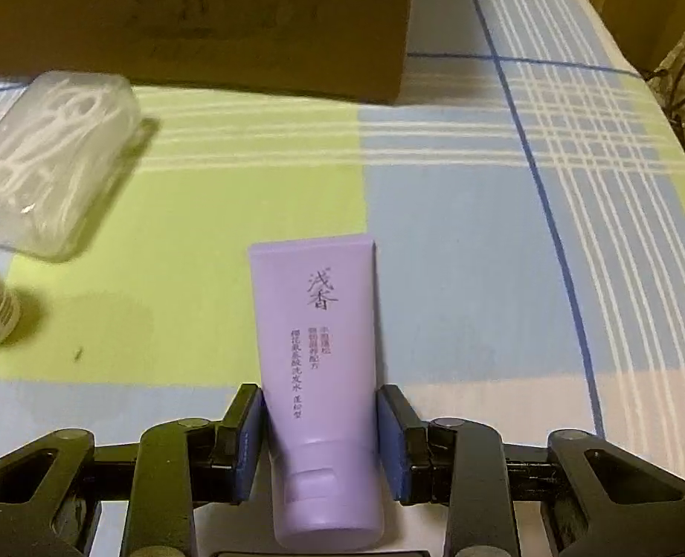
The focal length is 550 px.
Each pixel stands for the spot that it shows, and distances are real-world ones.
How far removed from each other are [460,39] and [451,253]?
0.14 meters

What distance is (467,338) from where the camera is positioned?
186 mm

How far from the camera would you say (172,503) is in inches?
2.76

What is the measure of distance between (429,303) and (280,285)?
0.06 m

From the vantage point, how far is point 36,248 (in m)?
0.20

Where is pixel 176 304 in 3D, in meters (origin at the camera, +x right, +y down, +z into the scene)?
(-0.059, 0.009, 0.192)

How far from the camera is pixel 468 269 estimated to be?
7.91 inches

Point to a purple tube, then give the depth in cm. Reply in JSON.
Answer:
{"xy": [321, 340], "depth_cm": 14.3}

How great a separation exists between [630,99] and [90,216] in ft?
0.89

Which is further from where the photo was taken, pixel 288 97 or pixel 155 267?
pixel 288 97

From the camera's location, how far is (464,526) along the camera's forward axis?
0.07 metres

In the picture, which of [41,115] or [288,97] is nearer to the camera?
[41,115]

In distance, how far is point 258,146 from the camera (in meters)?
0.23

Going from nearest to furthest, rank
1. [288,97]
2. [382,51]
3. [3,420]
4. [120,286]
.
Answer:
[3,420], [120,286], [382,51], [288,97]

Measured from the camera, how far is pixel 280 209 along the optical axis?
215mm

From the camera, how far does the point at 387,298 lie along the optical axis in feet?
0.64

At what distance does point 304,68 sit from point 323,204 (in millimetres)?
68

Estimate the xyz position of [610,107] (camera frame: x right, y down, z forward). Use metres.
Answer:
(0.139, -0.087, 0.253)
